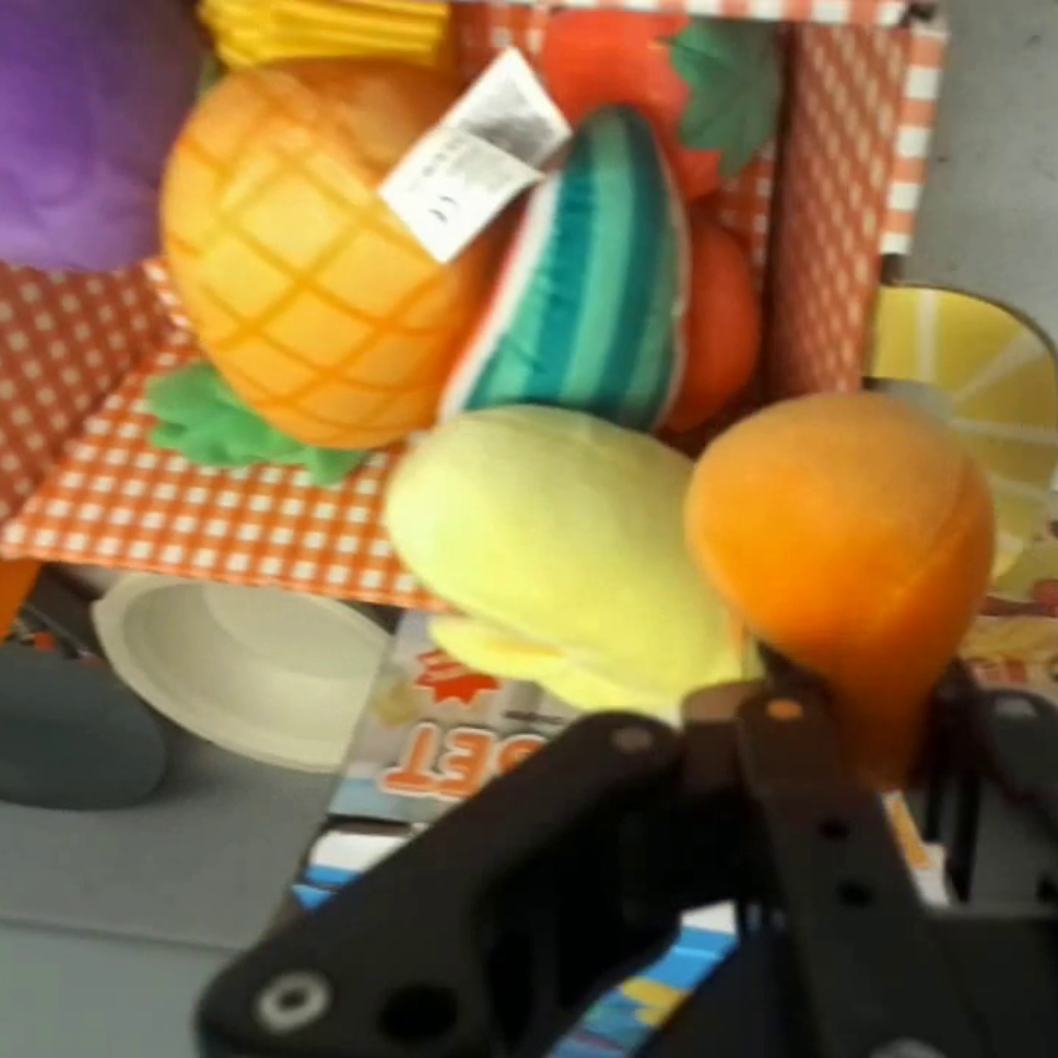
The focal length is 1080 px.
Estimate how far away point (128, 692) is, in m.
0.525
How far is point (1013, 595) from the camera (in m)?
0.340
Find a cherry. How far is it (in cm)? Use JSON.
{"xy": [617, 66], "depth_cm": 23.0}
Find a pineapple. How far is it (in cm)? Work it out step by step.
Position in the image: (329, 249)
Edge pixels: (326, 59), (346, 448)
Size in pixels = √((346 − 326)² + (448 − 59)²) = 390 px
True size ≈ 9.0 cm
Depth = focal length × true size / size in pixels = 1080 × 9.0 / 390 = 24.9 cm
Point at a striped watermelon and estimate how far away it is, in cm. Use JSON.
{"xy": [594, 279], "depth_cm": 22.5}
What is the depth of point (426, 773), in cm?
29.1
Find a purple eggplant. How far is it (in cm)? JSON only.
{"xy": [52, 125], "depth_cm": 24.0}
